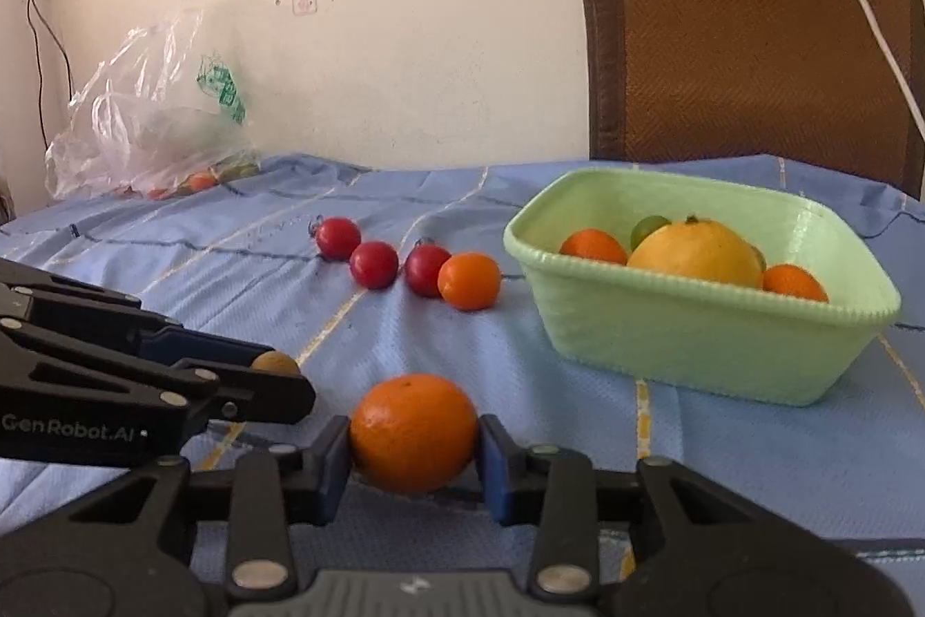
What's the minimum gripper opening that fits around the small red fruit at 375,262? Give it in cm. 2.8 centimetres
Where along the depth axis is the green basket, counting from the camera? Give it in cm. 16.6 centimetres
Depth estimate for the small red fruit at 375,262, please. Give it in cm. 28.8 centimetres
